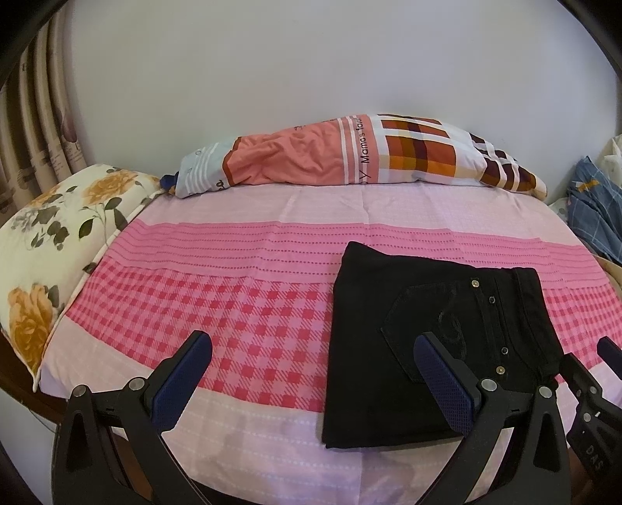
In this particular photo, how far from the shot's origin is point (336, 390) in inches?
7.82

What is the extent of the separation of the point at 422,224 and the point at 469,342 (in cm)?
25.3

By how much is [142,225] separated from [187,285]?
29.1 centimetres

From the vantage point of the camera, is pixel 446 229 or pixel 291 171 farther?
pixel 291 171

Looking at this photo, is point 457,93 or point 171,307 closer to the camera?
point 171,307

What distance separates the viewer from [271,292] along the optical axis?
1.031 ft

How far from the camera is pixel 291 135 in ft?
1.694

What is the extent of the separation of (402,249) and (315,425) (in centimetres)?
27.6

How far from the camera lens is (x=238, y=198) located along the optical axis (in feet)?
1.682

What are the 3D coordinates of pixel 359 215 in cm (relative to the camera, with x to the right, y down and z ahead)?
(8.8, -8.8, 42.7)

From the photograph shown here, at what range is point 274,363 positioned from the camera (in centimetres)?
24.0

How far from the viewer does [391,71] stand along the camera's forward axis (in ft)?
1.462

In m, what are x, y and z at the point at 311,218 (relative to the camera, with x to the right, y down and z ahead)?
(-0.001, -0.080, 0.428)

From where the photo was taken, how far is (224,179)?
531 millimetres

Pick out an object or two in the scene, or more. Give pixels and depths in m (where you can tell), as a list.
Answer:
- pink checked bedsheet (241, 303): 0.302 m
- patchwork pillow (362, 155): 0.468 m
- floral pillow (55, 241)
- black pants (403, 312): 0.241 m

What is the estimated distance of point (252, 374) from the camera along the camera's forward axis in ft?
0.760

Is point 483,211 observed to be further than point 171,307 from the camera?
Yes

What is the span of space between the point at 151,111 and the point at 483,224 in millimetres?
962
